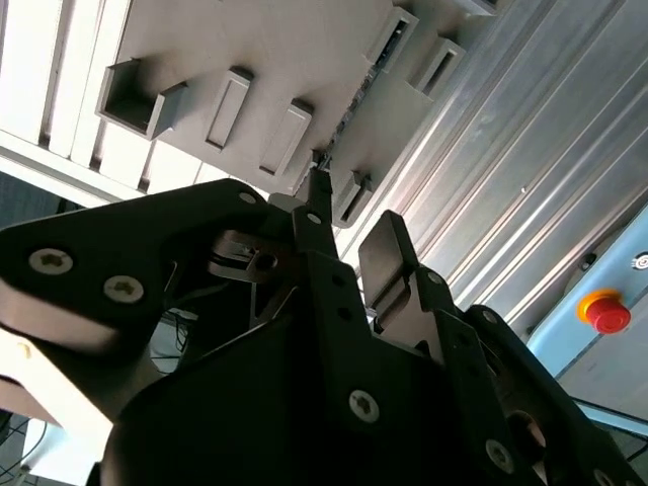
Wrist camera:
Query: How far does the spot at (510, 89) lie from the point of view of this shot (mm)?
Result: 286 mm.
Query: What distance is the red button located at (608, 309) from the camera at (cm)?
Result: 31.5 cm.
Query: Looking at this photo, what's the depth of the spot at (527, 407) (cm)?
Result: 9.9 cm.
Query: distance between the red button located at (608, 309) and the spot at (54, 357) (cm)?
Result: 37.0 cm.
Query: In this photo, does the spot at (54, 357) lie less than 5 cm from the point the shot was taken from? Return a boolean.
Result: False
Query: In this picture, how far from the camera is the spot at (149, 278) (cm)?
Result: 7.4 cm.
